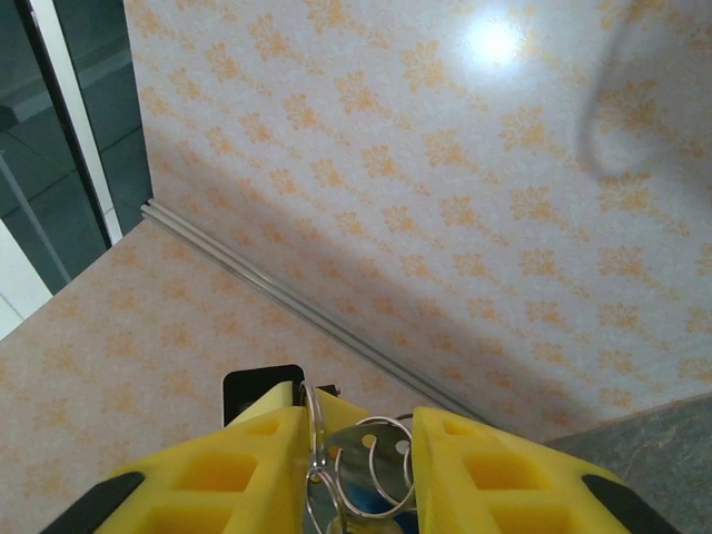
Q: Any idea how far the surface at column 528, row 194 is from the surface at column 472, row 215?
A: 0.080 m or so.
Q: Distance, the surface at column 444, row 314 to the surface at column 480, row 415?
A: About 0.289 m.
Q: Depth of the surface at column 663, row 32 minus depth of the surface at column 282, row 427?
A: The surface at column 663, row 32 is farther by 0.263 m.
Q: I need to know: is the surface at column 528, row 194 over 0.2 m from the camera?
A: yes
